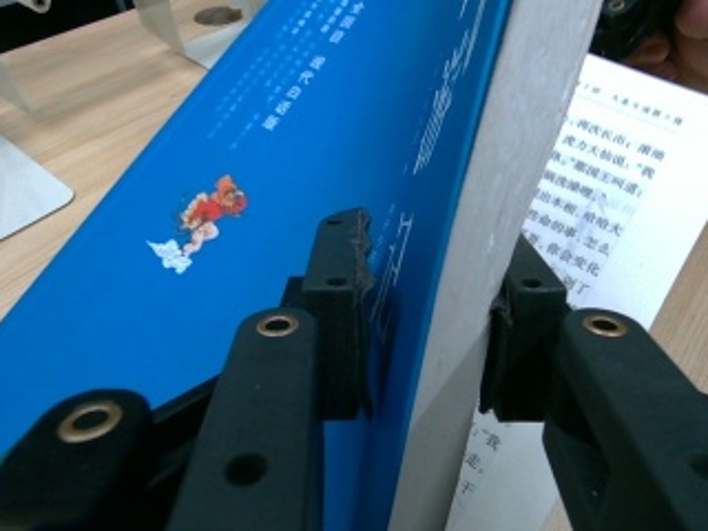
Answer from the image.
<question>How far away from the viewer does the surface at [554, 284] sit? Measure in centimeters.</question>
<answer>I'd estimate 7.9 centimeters.</answer>
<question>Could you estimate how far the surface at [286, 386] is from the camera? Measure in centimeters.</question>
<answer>Estimated at 6.4 centimeters.</answer>
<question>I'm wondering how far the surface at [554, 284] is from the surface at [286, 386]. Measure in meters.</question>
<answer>Roughly 0.047 meters in a straight line.</answer>
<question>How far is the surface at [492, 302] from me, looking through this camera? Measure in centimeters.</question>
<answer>Depth: 7.9 centimeters.</answer>
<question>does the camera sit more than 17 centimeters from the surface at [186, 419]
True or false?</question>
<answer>False</answer>
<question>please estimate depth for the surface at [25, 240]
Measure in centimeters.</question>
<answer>Roughly 27.0 centimeters.</answer>
